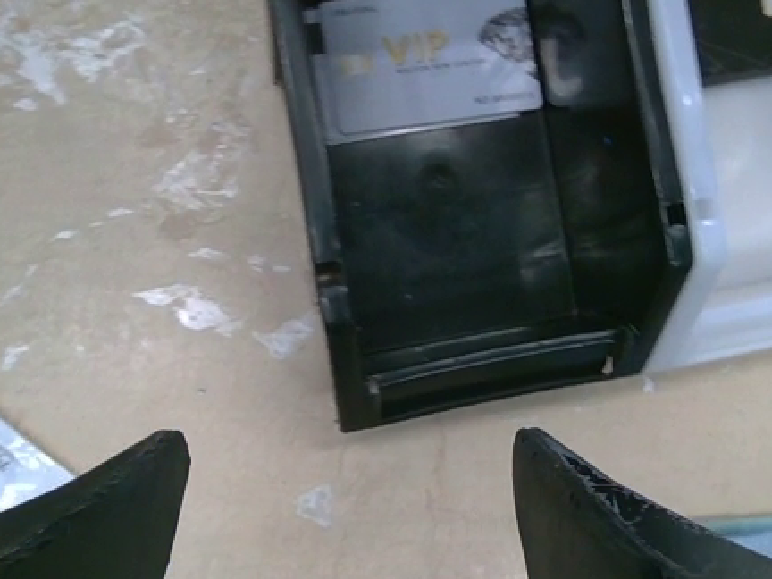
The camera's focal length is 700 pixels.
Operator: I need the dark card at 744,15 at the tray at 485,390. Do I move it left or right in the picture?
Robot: left
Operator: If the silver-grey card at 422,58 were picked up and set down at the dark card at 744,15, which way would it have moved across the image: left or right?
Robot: right
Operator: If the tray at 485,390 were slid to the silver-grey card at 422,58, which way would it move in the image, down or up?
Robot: up
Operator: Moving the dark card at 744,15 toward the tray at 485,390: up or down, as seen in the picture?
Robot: down
